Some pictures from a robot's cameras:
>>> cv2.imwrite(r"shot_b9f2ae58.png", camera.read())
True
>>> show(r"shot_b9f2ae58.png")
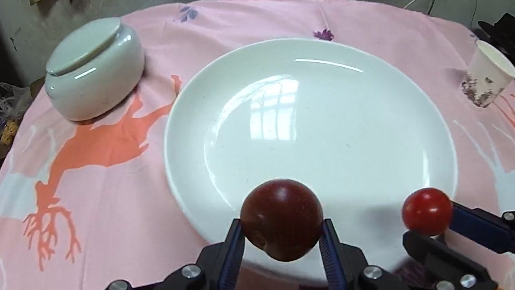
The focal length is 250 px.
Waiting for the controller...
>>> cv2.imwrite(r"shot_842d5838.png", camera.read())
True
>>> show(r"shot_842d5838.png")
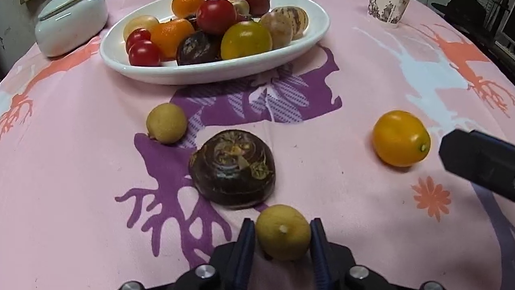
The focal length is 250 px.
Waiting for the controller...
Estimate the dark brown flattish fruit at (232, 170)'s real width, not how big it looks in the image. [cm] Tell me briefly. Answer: Looks like 4.4 cm.
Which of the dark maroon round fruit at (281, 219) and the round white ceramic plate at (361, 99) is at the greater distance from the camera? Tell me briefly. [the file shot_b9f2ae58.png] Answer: The round white ceramic plate sits farther back.
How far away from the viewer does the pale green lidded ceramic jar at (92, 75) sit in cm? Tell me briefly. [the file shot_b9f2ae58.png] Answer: About 19.1 cm from the camera.
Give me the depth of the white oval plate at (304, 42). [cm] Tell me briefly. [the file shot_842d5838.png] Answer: I'd estimate 18.4 cm.
